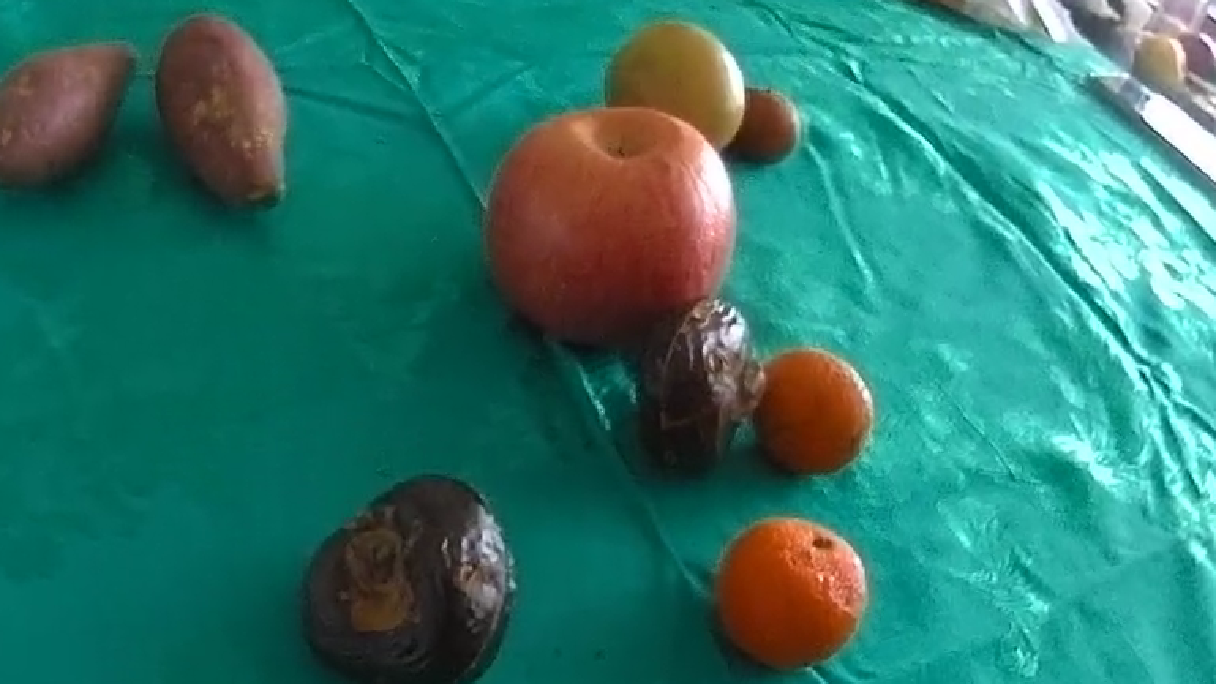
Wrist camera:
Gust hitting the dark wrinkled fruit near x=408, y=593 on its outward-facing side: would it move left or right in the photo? right
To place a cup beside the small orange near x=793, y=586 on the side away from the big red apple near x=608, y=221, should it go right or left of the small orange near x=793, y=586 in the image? right
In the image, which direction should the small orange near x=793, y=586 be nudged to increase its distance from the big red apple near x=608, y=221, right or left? right
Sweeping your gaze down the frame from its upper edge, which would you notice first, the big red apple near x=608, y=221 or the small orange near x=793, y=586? the big red apple
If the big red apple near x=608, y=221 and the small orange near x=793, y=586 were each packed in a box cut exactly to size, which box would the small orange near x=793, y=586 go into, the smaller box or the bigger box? the smaller box
